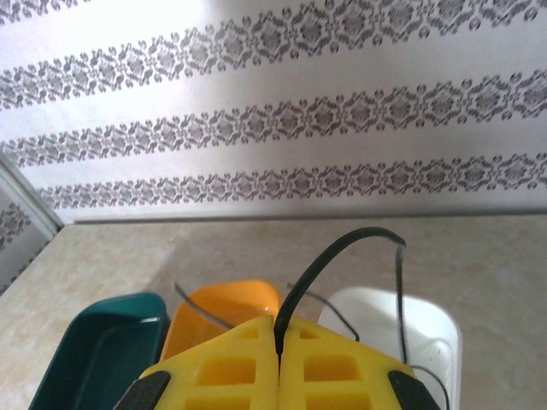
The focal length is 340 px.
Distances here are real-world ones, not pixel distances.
### Point (329, 53) is how far from point (308, 153)?
17.5 cm

### If you measured from the camera, would point (217, 77) or point (319, 22) be closer?
point (319, 22)

### Find the depth of point (329, 53).
48.8 cm

